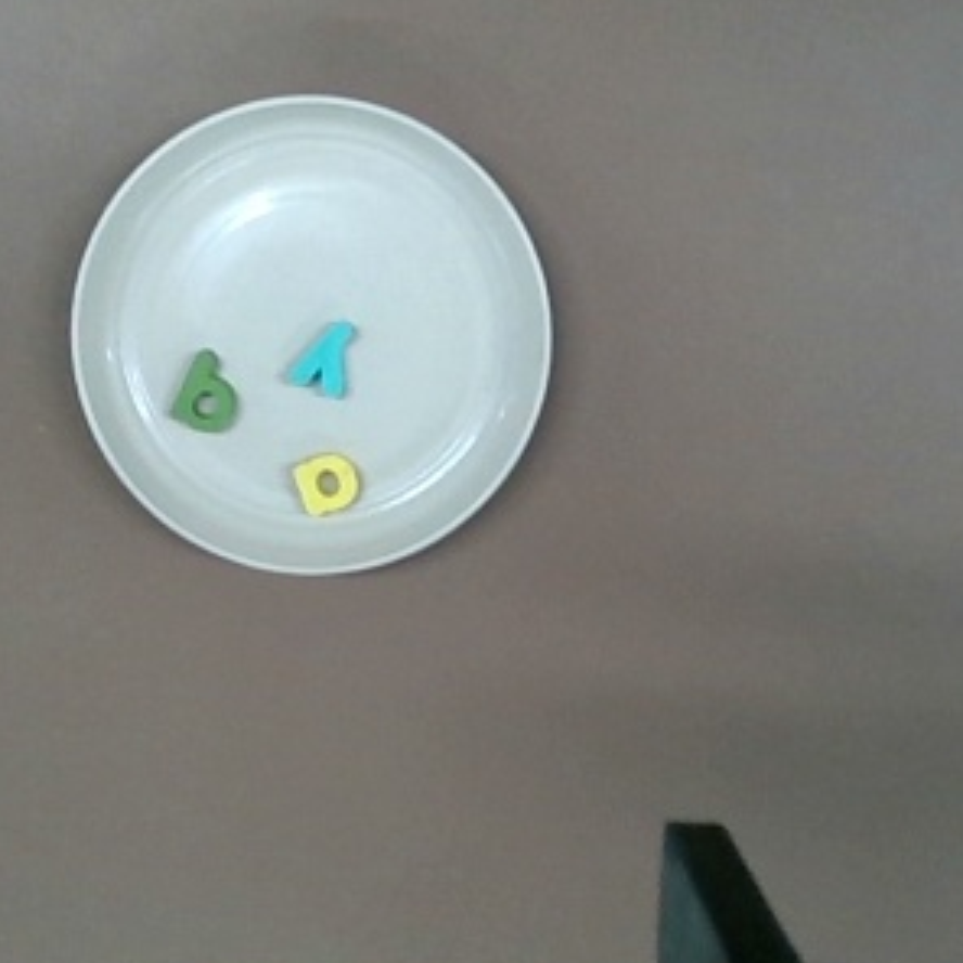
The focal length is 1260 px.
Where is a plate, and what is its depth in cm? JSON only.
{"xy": [300, 216], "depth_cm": 53.2}
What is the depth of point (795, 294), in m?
0.537
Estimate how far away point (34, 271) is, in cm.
54.4
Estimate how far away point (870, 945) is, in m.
0.571
